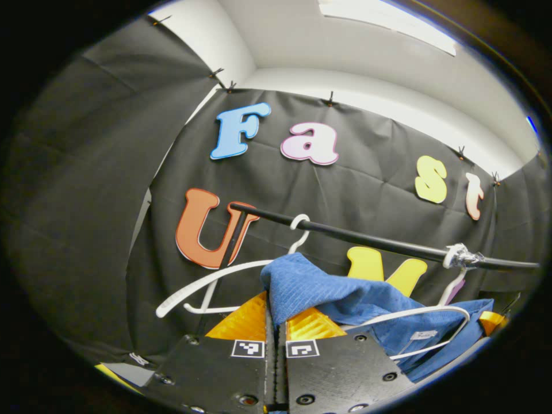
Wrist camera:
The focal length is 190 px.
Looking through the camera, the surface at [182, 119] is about 612 millimeters away.
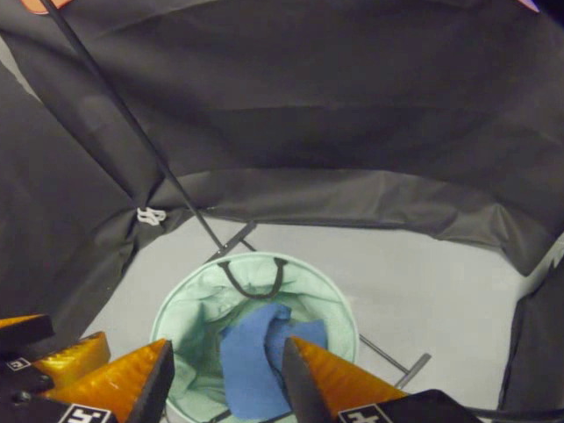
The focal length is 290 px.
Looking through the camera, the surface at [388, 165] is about 724 millimeters away.
